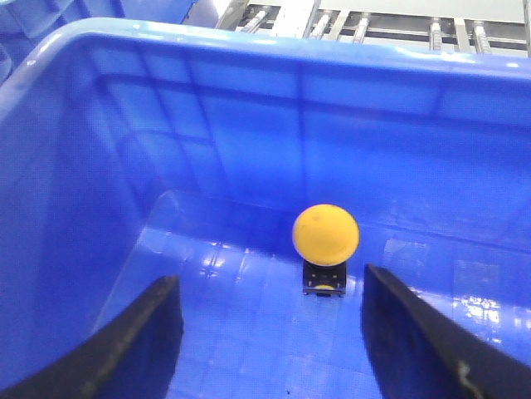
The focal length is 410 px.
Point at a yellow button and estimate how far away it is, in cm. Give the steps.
Pixel: (325, 229)
Edge pixels: (293, 235), (358, 235)
Size in the image = 358 - 293 = 65 px
True size: about 3.8 cm
Depth = focal length * true size / size in the image = 410 * 3.8 / 65 = 24.0 cm
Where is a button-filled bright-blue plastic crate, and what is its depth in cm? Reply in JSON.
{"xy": [167, 149], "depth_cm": 30.6}
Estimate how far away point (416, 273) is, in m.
0.298
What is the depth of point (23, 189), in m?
0.219
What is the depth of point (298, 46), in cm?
20.4
